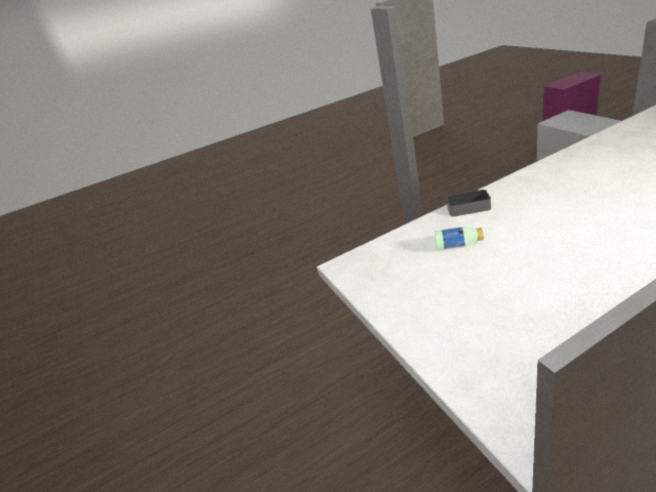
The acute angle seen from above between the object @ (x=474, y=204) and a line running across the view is 2°.
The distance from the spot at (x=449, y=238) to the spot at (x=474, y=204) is 6.9 inches.
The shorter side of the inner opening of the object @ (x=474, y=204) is 2.1 inches.
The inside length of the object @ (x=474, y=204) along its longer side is 4.0 inches.
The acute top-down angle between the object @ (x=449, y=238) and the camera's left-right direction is 5°.
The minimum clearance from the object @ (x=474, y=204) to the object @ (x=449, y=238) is 4.3 inches.
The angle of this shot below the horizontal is 32°.
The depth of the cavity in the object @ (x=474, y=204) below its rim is 1.2 inches.
